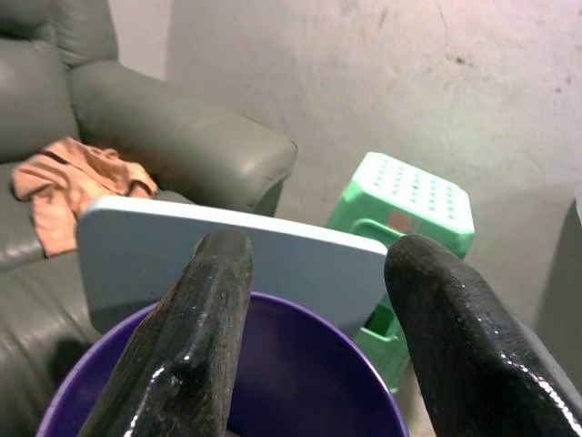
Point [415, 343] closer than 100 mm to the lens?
yes
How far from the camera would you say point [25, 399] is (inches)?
17.0 in
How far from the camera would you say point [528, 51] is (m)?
0.812 m
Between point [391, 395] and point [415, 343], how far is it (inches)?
11.6 in
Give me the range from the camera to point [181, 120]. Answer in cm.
83.6 cm
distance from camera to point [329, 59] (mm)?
1038 mm
